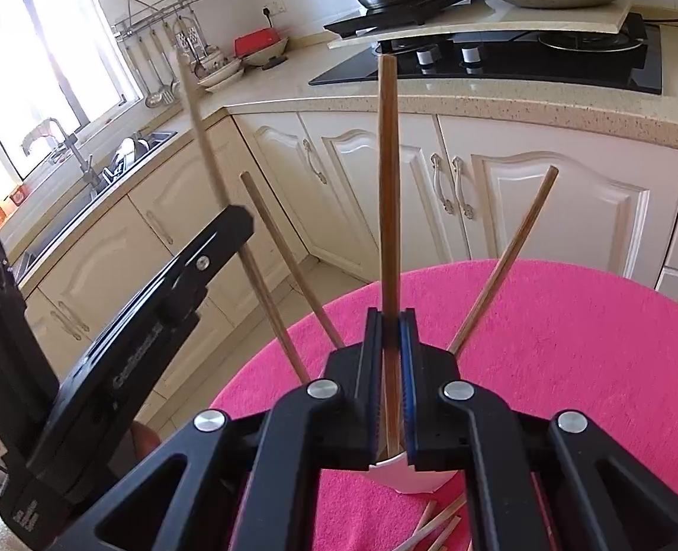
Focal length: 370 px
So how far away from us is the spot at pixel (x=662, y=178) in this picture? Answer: 32 centimeters
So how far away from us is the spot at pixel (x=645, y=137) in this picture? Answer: 30 centimeters
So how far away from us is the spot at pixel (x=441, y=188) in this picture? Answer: 67 centimeters
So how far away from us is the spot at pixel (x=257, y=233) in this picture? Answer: 135 centimeters
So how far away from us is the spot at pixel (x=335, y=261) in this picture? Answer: 141 centimeters
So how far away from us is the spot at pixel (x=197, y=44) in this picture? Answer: 137 centimeters
